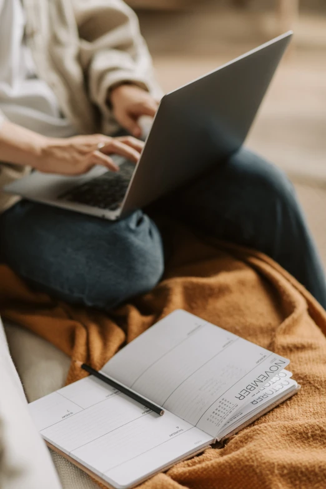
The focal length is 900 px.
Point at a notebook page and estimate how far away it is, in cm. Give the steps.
Location: (195, 368)
Edges: (108, 361), (273, 376)
Apparent size = sqrt((273 - 108)**2 + (376 - 361)**2) = 166 px
True size ~ 19.8 cm
Depth = focal length * true size / apparent size = 900 * 19.8 / 166 = 107.3 cm
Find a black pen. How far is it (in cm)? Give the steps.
Location: (122, 388)
Edges: (75, 360), (163, 413)
Apparent size = sqrt((163 - 75)**2 + (413 - 360)**2) = 103 px
True size ~ 12.1 cm
Depth = focal length * true size / apparent size = 900 * 12.1 / 103 = 105.7 cm
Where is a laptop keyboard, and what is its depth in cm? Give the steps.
Location: (102, 189)
Edges: (58, 198), (130, 178)
Apparent size = sqrt((130 - 58)**2 + (198 - 178)**2) = 75 px
True size ~ 10.3 cm
Depth = focal length * true size / apparent size = 900 * 10.3 / 75 = 123.6 cm
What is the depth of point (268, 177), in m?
1.281
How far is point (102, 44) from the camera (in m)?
1.390
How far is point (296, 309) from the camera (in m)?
1.181
